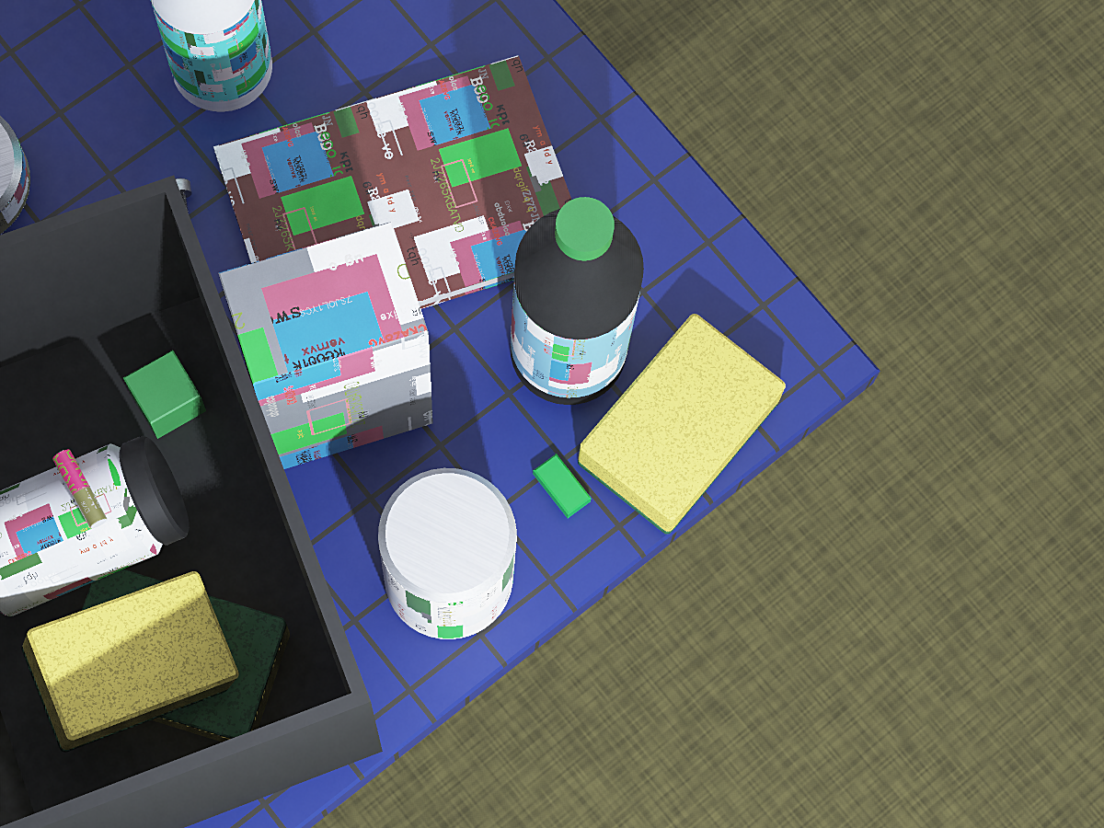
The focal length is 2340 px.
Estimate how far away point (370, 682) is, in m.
1.334
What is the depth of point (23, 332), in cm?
134.0
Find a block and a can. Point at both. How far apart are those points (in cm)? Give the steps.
Block: pixel (165, 394), depth ≈ 134.2 cm
Can: pixel (447, 552), depth ≈ 124.5 cm
Gap in the image plane ≈ 18.7 cm
Depth gap = 134.2 - 124.5 = 9.7 cm
Distance = √(gap in the image plane² + depth gap²) = √(18.7² + 9.7²) = 21.1 cm
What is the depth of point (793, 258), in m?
2.298
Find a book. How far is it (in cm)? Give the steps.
Pixel: (410, 173)
Edges: (246, 248), (555, 156)
Size in pixels = √((555 - 246)² + (248 - 156)²) = 322 px
Physical size ≈ 19.3 cm
Distance from the camera = focal length × physical size / size in pixels = 2340 × 19.3 / 322 = 140.3 cm
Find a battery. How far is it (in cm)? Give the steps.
Pixel: (79, 488)
Edges: (60, 452), (100, 525)
Size in pixels = √((100 - 60)² + (525 - 452)²) = 83 px
Physical size ≈ 4.6 cm
Distance from the camera = focal length × physical size / size in pixels = 2340 × 4.6 / 83 = 129.7 cm
